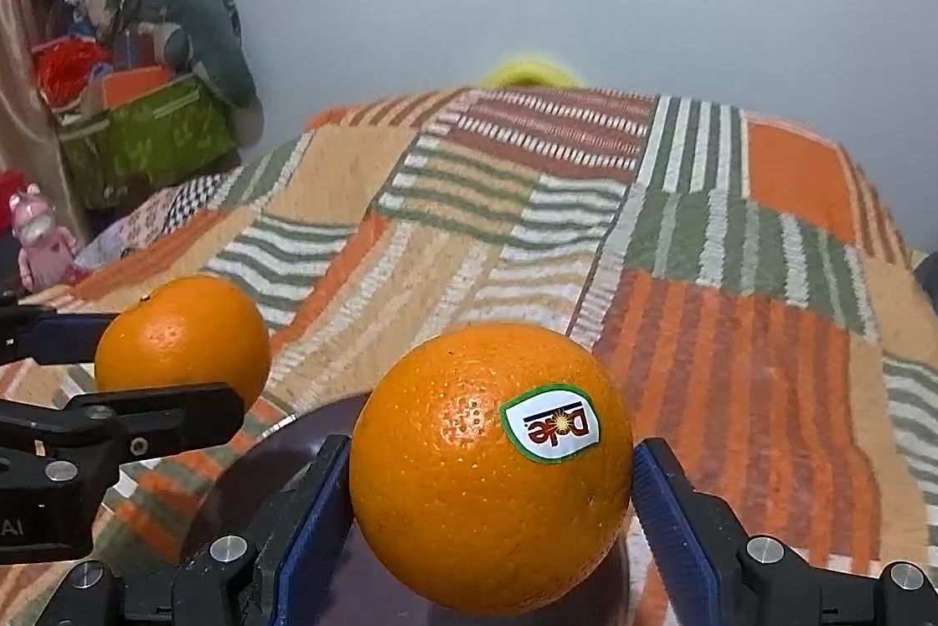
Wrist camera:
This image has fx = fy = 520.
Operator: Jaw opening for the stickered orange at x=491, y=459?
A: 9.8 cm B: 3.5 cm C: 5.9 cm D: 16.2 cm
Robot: C: 5.9 cm
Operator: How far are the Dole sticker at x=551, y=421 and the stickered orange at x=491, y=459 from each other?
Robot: 1.4 cm
